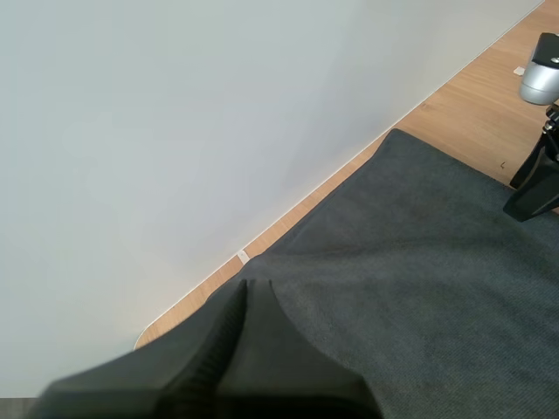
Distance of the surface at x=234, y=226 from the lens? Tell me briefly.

The camera sees the surface at x=234, y=226 at a depth of 453 millimeters.

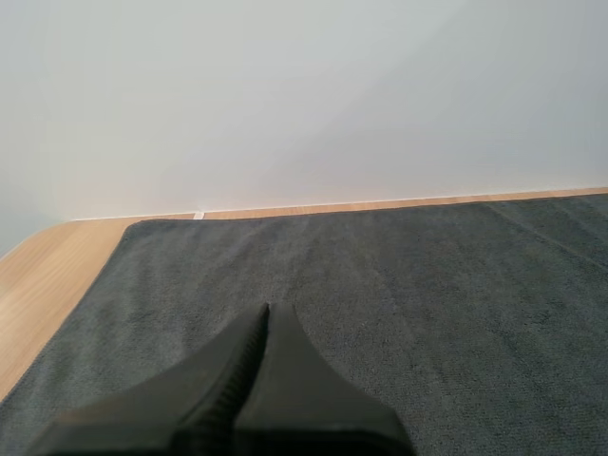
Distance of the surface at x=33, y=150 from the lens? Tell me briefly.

The camera sees the surface at x=33, y=150 at a depth of 449 millimeters.

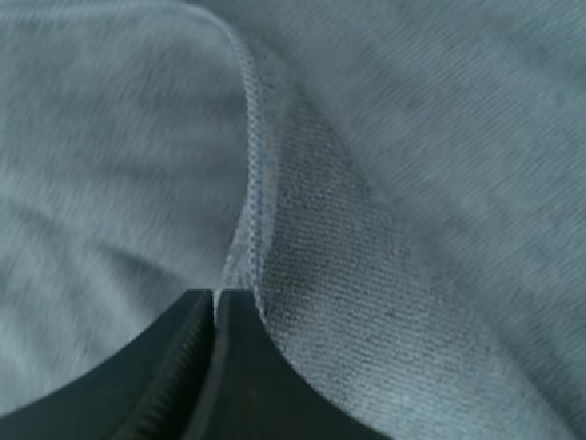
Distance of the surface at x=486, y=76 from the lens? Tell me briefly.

The camera sees the surface at x=486, y=76 at a depth of 186 millimeters.

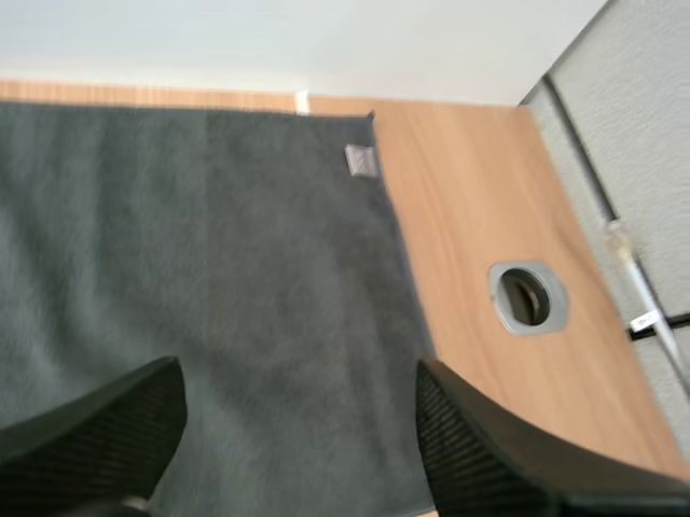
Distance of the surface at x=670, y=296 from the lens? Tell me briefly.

The camera sees the surface at x=670, y=296 at a depth of 378 millimeters.

